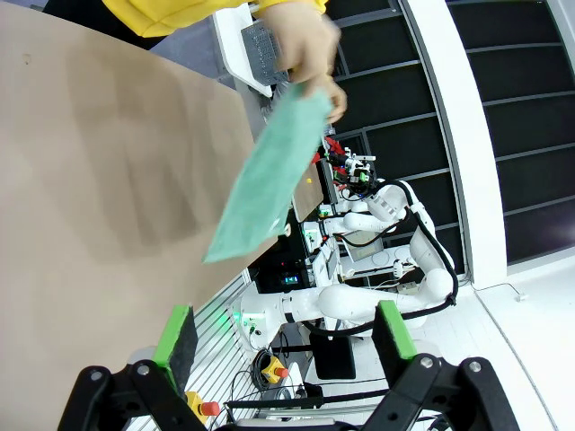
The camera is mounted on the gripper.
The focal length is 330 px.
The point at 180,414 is 13.1 in above the work surface.
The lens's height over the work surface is 15.4 in.
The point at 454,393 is 16.1 in above the work surface.
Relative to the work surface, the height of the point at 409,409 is 15.4 in.
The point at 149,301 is 0.0 in above the work surface.
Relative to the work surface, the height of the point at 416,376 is 15.6 in.
